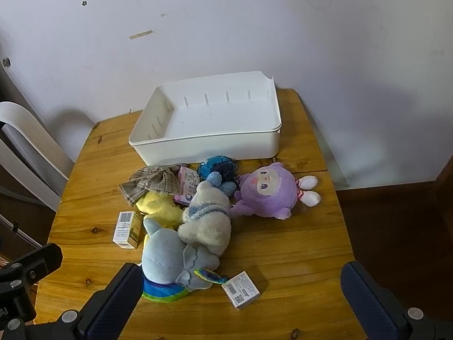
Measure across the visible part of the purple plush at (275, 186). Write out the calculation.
Real size: about 8.9 cm
Edge pixels: (274, 217), (276, 162)
Apparent size = sqrt((276 - 274)^2 + (217 - 162)^2) = 55 px
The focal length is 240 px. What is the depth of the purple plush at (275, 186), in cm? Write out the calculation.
Distance from the camera = focal length * real size / apparent size = 240 * 8.9 / 55 = 38.8 cm
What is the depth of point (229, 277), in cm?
33.5
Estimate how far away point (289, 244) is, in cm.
35.6
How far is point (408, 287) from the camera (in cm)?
85.3
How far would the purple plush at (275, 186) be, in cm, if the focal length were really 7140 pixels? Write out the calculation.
Distance from the camera = focal length * real size / apparent size = 7140 * 8.9 / 55 = 1155.4 cm
